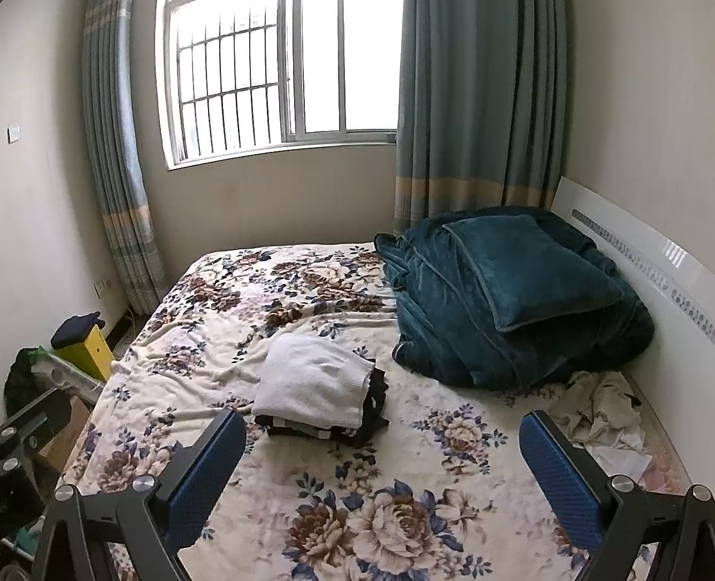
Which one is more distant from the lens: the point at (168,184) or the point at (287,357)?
The point at (168,184), it's more distant.
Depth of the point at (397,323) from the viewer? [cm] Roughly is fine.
Looks like 110 cm.
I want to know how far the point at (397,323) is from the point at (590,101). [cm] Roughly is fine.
I'd say 140 cm.
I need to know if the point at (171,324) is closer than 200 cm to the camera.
Yes.
